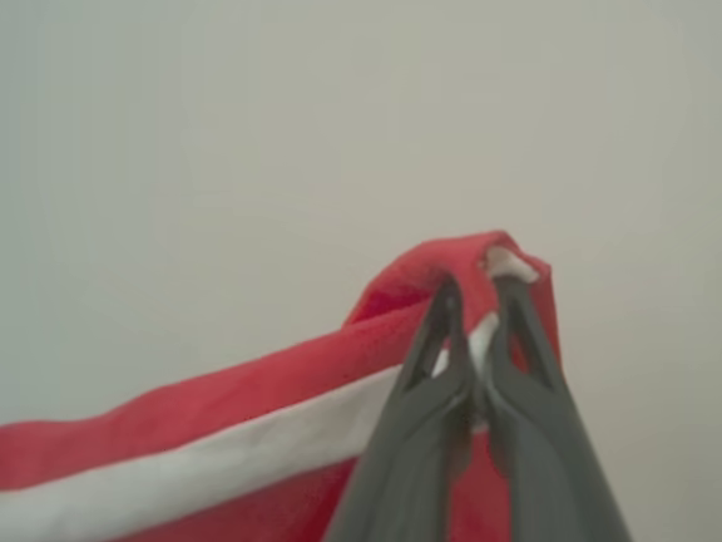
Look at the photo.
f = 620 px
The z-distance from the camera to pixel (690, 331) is 32.2cm.
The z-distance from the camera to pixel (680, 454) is 34.4cm.
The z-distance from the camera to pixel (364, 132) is 46.1cm.
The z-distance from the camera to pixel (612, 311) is 34.2cm.
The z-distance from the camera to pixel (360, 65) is 45.6cm.
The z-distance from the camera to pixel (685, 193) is 30.6cm.
